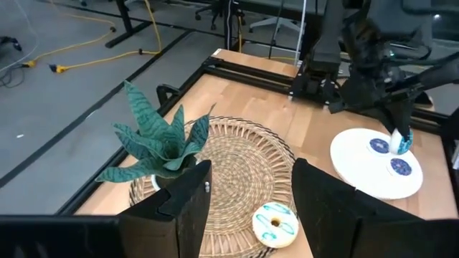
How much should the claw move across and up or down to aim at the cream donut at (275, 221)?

Right by 7.0 centimetres / down by 25.2 centimetres.

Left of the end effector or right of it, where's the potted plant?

Left.

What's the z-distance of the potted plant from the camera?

38.3 centimetres.

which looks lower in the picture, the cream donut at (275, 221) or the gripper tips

The cream donut at (275, 221).

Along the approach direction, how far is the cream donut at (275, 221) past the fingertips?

25.4 centimetres.

